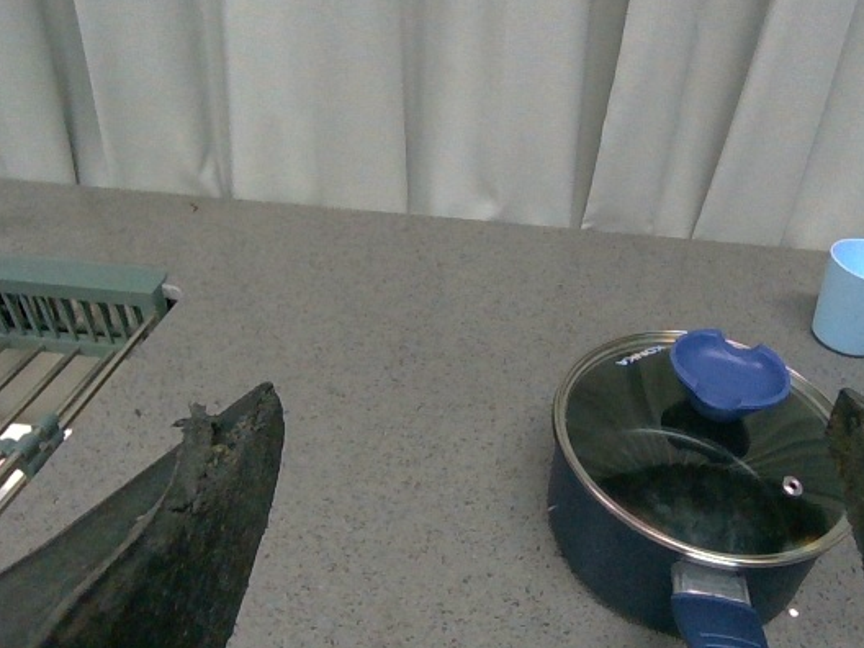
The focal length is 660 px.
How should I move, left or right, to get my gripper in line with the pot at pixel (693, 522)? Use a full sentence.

To reach the pot at pixel (693, 522), the hand has to go right.

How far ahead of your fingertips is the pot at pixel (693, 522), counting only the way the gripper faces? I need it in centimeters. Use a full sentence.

The axial distance from the jaws to the pot at pixel (693, 522) is 13.5 cm.

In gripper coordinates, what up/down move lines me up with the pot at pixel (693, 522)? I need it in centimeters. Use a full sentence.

The gripper's vertical error to the pot at pixel (693, 522), expressed in its own frame, is 18.6 cm down.

